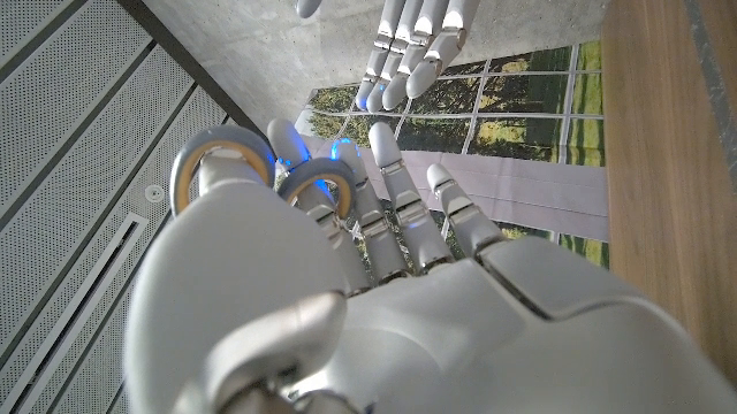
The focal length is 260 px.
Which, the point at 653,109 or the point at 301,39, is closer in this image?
the point at 653,109

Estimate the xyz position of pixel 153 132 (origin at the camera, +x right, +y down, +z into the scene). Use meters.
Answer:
(-0.916, -0.322, 1.122)

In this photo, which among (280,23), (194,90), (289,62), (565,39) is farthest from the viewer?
(194,90)

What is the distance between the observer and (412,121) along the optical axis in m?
0.763

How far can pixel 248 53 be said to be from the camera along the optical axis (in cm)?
110.4

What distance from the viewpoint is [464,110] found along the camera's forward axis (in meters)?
0.706

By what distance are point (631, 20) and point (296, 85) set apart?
1.088 meters

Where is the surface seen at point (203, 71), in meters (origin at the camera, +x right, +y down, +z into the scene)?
(-0.787, -0.639, 1.263)

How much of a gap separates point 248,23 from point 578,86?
1.095 metres

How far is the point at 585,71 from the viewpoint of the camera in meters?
0.628

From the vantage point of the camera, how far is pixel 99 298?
101.5cm

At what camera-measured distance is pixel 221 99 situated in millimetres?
1357

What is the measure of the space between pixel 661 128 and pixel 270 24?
3.634 feet

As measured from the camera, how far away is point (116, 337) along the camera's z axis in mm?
1073

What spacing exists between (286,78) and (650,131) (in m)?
1.187

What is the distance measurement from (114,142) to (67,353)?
0.751 meters

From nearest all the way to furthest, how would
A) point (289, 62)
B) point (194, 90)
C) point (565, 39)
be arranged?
point (565, 39), point (289, 62), point (194, 90)

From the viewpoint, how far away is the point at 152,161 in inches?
44.37

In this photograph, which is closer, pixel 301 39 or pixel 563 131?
pixel 563 131

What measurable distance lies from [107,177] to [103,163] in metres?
0.050

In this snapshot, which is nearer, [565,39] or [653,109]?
[653,109]

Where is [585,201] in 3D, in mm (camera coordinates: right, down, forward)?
(440, -20, 507)

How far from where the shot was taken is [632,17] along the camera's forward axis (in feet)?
1.585
